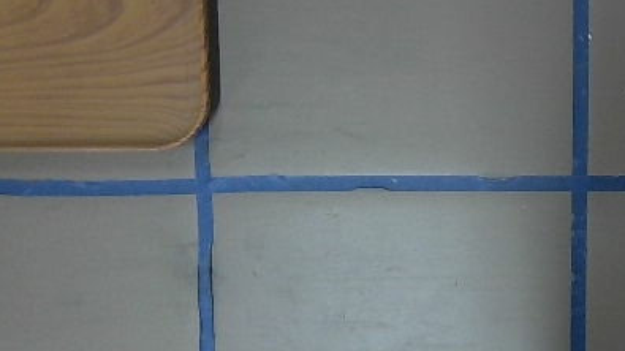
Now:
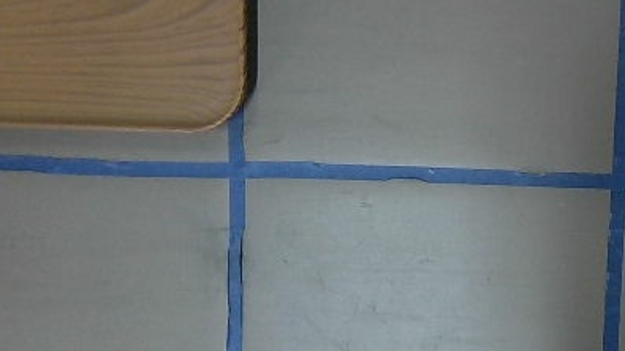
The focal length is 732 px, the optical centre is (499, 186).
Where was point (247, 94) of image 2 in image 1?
[211, 110]
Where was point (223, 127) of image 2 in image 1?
[189, 144]
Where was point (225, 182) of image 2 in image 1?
[192, 198]
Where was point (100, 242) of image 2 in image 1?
[71, 262]
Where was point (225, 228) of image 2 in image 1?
[194, 243]
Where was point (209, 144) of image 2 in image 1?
[176, 161]
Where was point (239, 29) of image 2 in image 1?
[201, 47]
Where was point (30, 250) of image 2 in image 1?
[3, 272]
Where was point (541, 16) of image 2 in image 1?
[497, 24]
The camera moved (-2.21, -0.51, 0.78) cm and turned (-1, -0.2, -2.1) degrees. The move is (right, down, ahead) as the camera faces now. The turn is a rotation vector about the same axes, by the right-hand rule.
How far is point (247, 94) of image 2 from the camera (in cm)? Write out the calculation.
Match in image 1: (211, 110)
Lens distortion: small
Corrected for the turn = (211, 110) rotated by (1, 0.2, 2.1) degrees = (217, 87)
Disparity in x = 217 − 247 = -30 px
Pixels from centre = 217 − 499 = -282 px
Depth = (focal length × move right − pixels from centre × move ahead) / disparity = (732 × (-2.21) − (-282) × 0.78) / (-30) = (-1617.72 − (-219.96)) / (-30) = -1397.76 / (-30) = 46.6 cm
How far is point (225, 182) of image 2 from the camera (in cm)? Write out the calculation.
Match in image 1: (192, 198)
Lens distortion: small
Corrected for the turn = (192, 198) rotated by (1, 0.2, 2.1) degrees = (195, 174)
Disparity in x = 195 − 225 = -30 px
Pixels from centre = 195 − 499 = -304 px
Depth = (focal length × move right − pixels from centre × move ahead) / disparity = (732 × (-2.21) − (-304) × 0.78) / (-30) = (-1617.72 − (-237.12)) / (-30) = -1380.6 / (-30) = 46.0 cm
